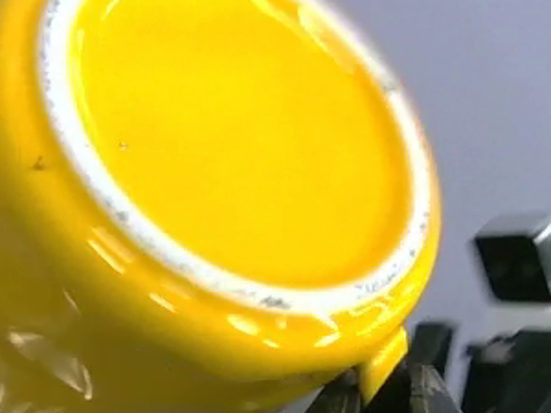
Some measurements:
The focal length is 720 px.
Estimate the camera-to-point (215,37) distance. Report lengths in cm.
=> 12.7 centimeters.
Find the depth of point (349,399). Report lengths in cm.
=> 11.8 centimeters.
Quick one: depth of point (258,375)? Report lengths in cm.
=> 10.6 centimeters.
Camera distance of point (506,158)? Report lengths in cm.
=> 70.2 centimeters.
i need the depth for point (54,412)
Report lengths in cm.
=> 12.3 centimeters.
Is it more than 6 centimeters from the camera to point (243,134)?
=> Yep.
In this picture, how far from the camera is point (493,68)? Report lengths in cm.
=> 70.1 centimeters.
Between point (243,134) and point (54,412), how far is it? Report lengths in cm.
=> 5.6 centimeters.
